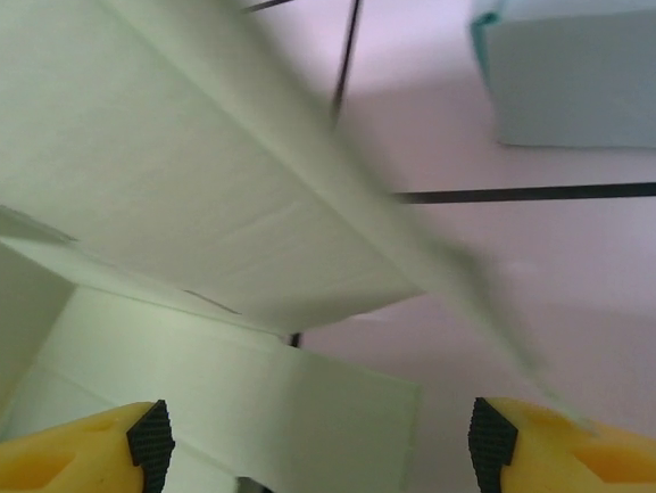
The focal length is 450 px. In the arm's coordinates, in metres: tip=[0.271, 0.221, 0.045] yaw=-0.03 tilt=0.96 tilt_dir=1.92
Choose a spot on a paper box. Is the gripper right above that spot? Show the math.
Paper box: at (576, 54)
Spot straight below the gripper: (380, 429)
Error right in the picture ~ 0.063 m
Error up in the picture ~ 0.073 m
Picture right, in the arm's axes = (cos(yaw), sin(yaw)) = (cos(-0.03), sin(-0.03)) = (1.000, -0.030)
Picture up, in the arm's axes = (-sin(yaw), cos(yaw)) = (0.030, 1.000)
Move = error right * picture right + error up * picture up = 0.063 * (1.000, -0.030) + 0.073 * (0.030, 1.000) = (0.065, 0.071) m
New position = tip + move = (0.271, 0.221) + (0.065, 0.071) = (0.336, 0.292) m
Length of the move = sqrt(0.065**2 + 0.071**2) = 0.096 m
Lined up (within 0.02 m)? 0.096 >= 0.02, so no
